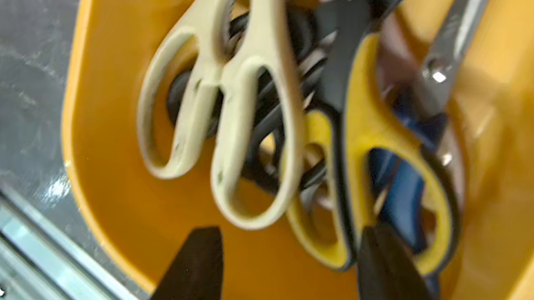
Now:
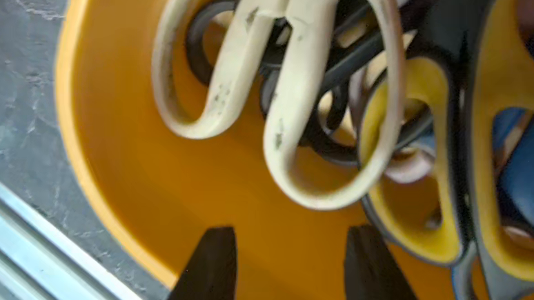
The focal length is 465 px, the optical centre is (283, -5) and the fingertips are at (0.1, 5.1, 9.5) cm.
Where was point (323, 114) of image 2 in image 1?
[266, 155]
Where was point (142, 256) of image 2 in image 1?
[130, 272]
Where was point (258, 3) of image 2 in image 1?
[201, 76]
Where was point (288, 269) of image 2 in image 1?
[233, 278]
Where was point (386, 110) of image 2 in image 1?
[288, 151]
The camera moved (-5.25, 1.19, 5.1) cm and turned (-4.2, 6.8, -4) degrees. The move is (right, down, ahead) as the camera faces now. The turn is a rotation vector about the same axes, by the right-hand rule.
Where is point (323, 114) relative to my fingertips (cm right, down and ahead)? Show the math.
Same point in image 1: (266, 155)
Lens distortion: small
Without the rotation = (266, 155) rotated by (4.2, -6.8, 4) degrees = (201, 116)
Shift in x = 201 − 323 = -122 px
Pixels from centre = 201 − 283 = -82 px
Depth = (focal length × move right − pixels from centre × move ahead) ÷ shift = (465 × (-5.25) − (-82) × 5.1) ÷ (-122) = (-2441.25 − (-418.2)) ÷ (-122) = -2023.05 ÷ (-122) = 16.6 cm
Right of the camera ≈ 1.4 cm
Down from the camera ≈ 4.0 cm
Offset = (right, down, depth) − fingertips = (1.4, 4.0, 16.6) − (0.1, 5.1, 9.5) = (1.3, -1.1, 7.1) cm
If I closed now, would that point be between the fingertips? no
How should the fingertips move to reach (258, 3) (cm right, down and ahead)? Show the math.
Same point in image 1: (201, 76)
Lens distortion: small
Without the rotation = (201, 76) rotated by (4.2, -6.8, 4) degrees = (139, 35)
Shift in x = 139 − 258 = -119 px
Pixels from centre = 139 − 283 = -144 px
Depth = (focal length × move right − pixels from centre × move ahead) ÷ shift = (465 × (-5.25) − (-144) × 5.1) ÷ (-119) = (-2441.25 − (-734.4)) ÷ (-119) = -1706.85 ÷ (-119) = 14.3 cm
Right of the camera = (x − centre x) × depth ÷ focal length = (258 − 283) × 14.3 ÷ 465 = -0.8 cm
Down from the camera = (y − centre y) × depth ÷ focal length = (3 − (-5)) × 14.3 ÷ 465 = 0.2 cm
Offset = (right, down, depth) − fingertips = (-0.8, 0.2, 14.3) − (0.1, 5.1, 9.5) = (-0.9, -4.9, 4.8) cm
If I closed now, would that point be between the fingertips? no
